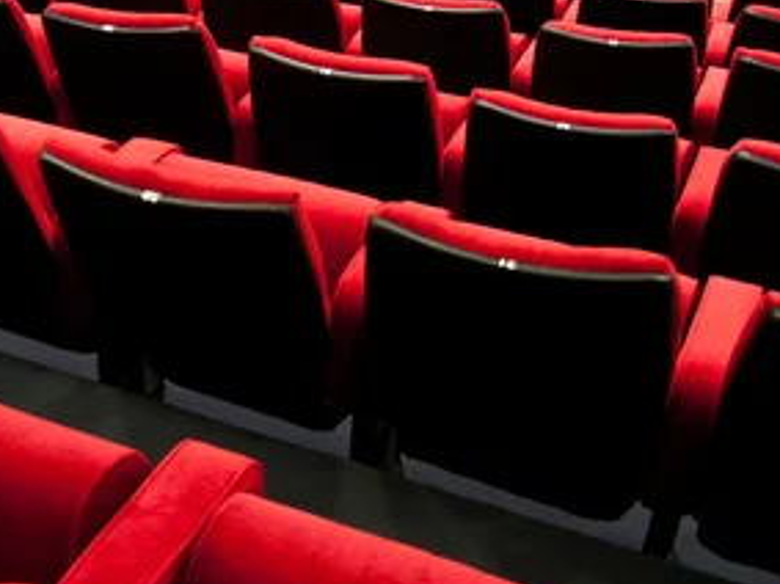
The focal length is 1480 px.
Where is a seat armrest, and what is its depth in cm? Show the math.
Pixel: (701, 384)
Opposite edges: (660, 511), (734, 282)
Apparent size = sqrt((734 - 660)^2 + (511 - 282)^2) = 241 px
Actual size ≈ 34.0 cm
Distance from the camera = focal length * actual size / apparent size = 1480 * 34.0 / 241 = 208.8 cm
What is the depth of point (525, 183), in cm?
265.9
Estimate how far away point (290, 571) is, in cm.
156.4
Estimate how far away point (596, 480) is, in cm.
210.2
